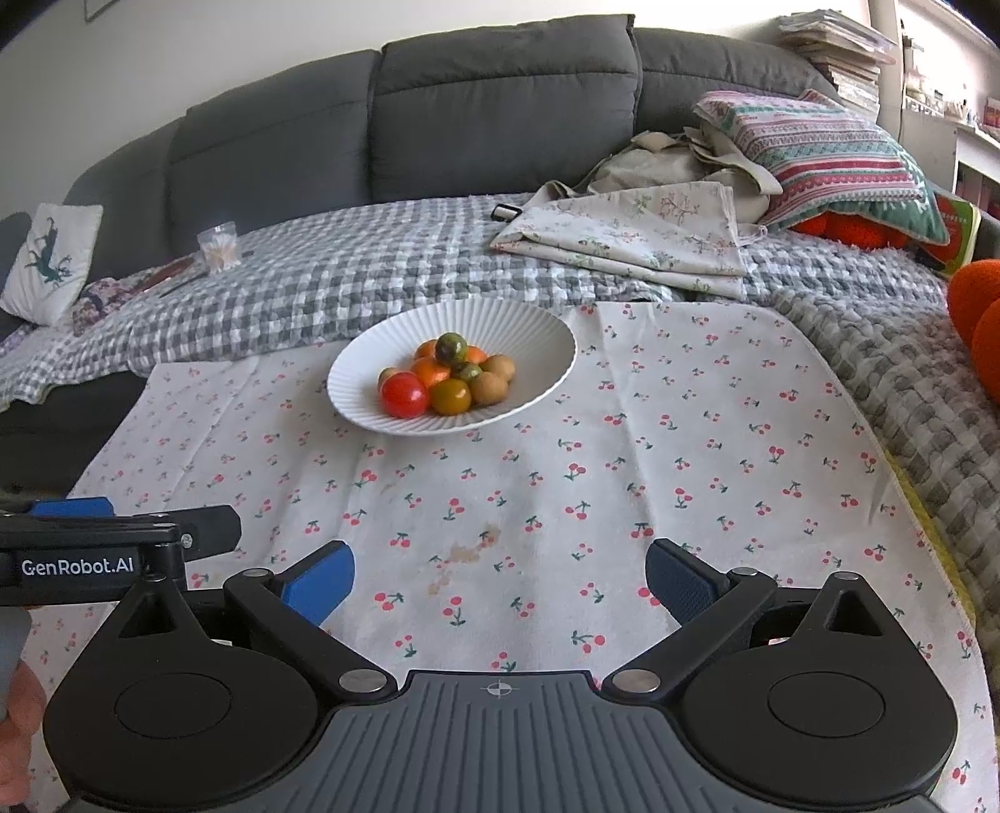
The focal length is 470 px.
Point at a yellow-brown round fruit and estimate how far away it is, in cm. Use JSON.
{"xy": [449, 396], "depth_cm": 34.9}
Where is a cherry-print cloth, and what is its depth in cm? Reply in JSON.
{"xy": [703, 427], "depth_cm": 33.7}
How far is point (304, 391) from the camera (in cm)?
43.9
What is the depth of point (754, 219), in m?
0.543
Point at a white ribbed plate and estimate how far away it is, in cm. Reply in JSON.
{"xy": [539, 343], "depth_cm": 41.2}
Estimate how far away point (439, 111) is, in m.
0.801
